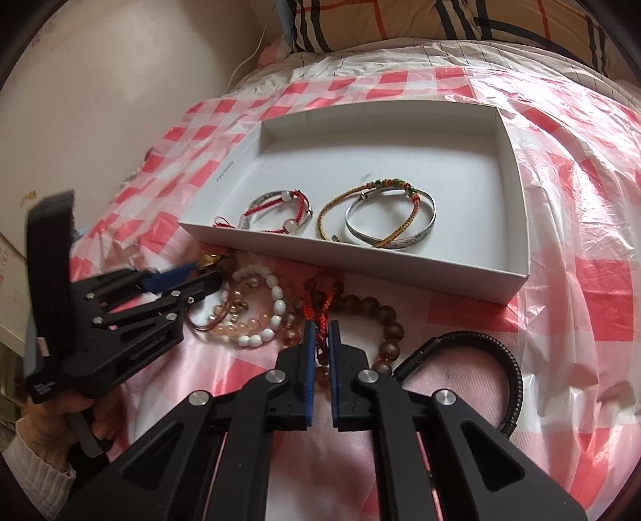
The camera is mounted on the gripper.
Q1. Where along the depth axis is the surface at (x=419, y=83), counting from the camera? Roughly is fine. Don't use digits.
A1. thirty-one centimetres

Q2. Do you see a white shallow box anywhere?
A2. yep

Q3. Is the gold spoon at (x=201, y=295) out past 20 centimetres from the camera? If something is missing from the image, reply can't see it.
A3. can't see it

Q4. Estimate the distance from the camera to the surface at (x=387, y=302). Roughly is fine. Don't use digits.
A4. fourteen centimetres

